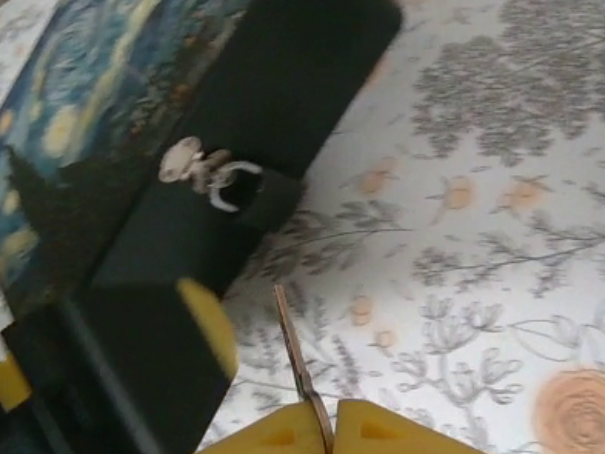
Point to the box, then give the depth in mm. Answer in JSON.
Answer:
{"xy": [284, 68], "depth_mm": 274}

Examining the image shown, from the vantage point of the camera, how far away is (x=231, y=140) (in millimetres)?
279

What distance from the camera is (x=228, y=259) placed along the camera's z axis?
0.325 meters

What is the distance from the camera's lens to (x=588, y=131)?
0.770ft

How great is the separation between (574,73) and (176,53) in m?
0.175

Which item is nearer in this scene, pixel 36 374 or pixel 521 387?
pixel 36 374

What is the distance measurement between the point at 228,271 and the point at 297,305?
0.158 ft

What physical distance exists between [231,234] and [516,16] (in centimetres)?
17.4

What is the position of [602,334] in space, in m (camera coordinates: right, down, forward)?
(0.109, 0.039, 0.215)

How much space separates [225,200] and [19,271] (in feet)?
0.386

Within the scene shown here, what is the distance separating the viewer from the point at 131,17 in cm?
30.8

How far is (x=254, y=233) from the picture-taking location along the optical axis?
1.067 feet

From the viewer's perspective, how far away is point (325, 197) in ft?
1.021

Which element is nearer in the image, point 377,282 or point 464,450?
point 464,450

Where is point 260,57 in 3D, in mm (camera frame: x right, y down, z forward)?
(-18, -75, 264)

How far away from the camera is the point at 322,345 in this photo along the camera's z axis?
0.290 m

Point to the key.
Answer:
(294, 351)

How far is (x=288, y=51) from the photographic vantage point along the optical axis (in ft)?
0.890
